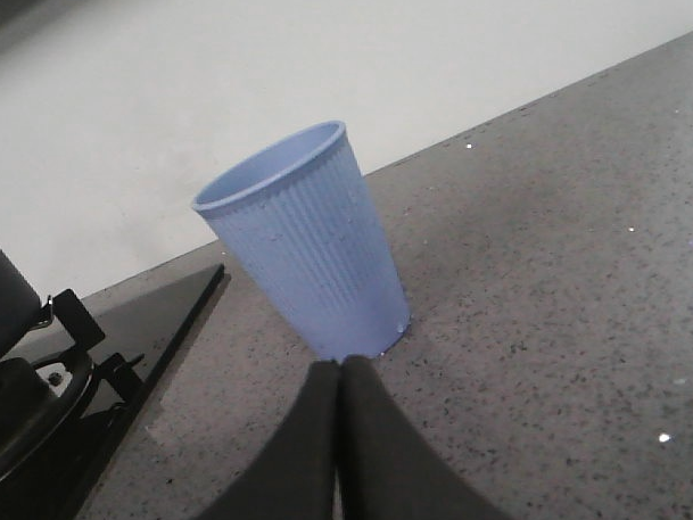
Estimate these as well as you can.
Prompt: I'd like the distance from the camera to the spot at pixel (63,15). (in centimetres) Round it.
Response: 54 cm

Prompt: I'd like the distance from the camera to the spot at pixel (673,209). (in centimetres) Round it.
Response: 27 cm

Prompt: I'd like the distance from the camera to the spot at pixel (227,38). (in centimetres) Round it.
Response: 53 cm

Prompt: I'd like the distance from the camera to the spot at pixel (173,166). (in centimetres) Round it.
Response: 59 cm

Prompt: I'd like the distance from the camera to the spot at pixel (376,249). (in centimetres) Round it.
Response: 27 cm

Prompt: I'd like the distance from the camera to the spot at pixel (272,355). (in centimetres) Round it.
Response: 33 cm

